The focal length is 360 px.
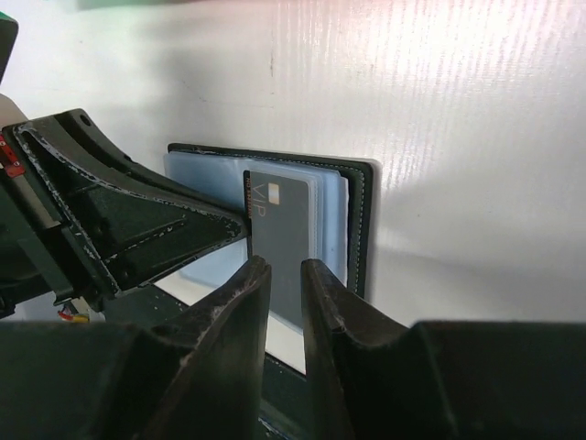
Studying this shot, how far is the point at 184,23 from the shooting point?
0.224m

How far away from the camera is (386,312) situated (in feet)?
0.613

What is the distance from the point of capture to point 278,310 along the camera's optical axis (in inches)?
8.60

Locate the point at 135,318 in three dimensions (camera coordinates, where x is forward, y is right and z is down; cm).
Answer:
(37.9, -16.4, 10.7)

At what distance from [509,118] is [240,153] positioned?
14.3 centimetres

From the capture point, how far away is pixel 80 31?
0.994 ft

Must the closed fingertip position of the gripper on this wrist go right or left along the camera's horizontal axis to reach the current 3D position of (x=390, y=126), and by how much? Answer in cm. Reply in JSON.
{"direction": "right", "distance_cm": 4.7}

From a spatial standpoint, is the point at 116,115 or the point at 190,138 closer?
the point at 190,138

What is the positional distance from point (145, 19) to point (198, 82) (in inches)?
2.65

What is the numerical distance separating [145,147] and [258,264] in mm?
205

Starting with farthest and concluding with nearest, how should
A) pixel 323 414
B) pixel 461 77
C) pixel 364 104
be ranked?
pixel 364 104 → pixel 461 77 → pixel 323 414

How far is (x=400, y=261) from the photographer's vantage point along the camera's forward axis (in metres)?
0.175

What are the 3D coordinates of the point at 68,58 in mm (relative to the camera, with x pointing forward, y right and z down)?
(328, -205, -146)

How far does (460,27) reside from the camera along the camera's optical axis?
13.5cm

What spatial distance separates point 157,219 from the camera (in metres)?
0.200

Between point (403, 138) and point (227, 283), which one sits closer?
point (227, 283)

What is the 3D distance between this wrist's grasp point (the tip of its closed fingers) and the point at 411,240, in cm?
6.3

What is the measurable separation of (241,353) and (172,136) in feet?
0.733

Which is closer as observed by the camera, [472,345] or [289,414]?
[472,345]

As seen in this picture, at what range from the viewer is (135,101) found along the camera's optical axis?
10.96 inches

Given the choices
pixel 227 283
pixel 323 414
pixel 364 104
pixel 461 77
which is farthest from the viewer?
pixel 364 104

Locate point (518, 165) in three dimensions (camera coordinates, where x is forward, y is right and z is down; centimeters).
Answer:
(13.5, 8.6, -2.0)

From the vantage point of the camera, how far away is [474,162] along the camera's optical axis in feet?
0.472

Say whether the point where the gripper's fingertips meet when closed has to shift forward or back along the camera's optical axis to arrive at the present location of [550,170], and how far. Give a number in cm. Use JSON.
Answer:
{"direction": "back", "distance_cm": 2.0}

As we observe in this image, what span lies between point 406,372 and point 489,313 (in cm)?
14.9

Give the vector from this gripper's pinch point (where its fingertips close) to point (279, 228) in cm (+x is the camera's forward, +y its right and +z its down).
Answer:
(5.5, -0.4, -1.2)

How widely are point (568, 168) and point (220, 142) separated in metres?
0.181
